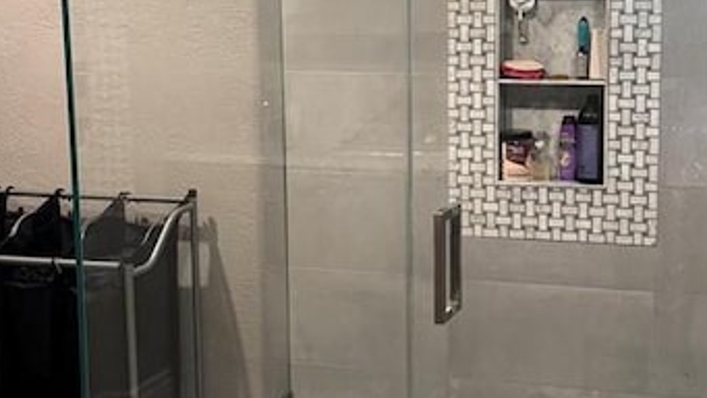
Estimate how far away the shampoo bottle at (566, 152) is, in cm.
283.0
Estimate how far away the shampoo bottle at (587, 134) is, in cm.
281.2
